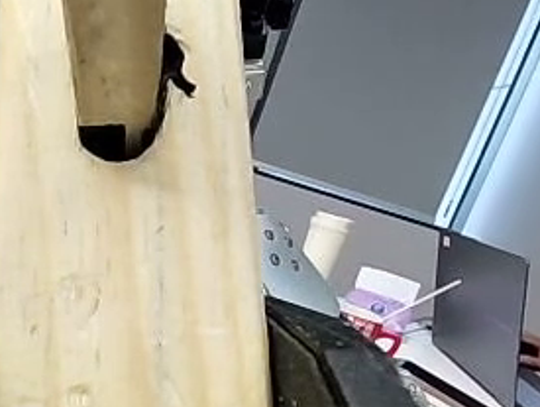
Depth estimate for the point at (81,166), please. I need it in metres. 0.083
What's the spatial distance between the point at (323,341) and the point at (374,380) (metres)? 0.008
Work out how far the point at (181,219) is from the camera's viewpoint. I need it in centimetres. 8.3
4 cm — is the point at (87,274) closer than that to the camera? no
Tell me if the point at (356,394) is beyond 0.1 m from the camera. no
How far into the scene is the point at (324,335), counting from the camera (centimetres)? 8.0
